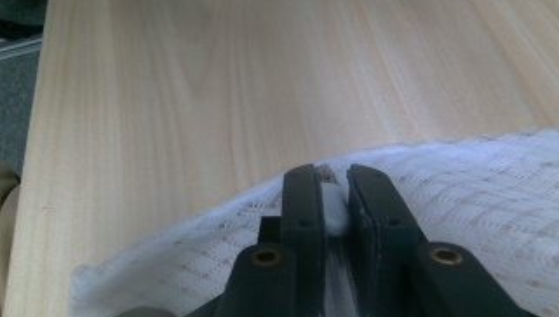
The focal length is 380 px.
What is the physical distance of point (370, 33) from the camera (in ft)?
0.526

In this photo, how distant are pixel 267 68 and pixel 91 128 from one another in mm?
76

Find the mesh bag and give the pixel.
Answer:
(540,218)

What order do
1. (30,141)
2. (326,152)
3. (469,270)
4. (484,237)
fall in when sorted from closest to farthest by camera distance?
(469,270)
(484,237)
(326,152)
(30,141)

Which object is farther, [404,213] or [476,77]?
[476,77]

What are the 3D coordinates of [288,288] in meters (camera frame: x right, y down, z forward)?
(0.001, 0.021, 0.060)

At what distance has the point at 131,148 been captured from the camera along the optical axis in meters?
0.151

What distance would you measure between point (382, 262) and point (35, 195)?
136mm

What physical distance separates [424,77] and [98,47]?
0.476 feet

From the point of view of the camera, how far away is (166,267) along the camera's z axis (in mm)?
104

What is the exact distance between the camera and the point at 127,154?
0.150 meters

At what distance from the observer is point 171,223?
0.133 meters

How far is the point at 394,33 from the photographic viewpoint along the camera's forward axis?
0.158 m

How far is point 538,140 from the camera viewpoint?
4.90 inches

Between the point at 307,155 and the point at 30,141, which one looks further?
the point at 30,141

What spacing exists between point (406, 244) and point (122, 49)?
0.518ft

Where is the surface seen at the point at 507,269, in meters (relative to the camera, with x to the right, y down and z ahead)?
(0.065, 0.031, 0.103)

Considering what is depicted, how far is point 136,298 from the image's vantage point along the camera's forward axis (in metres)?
0.099
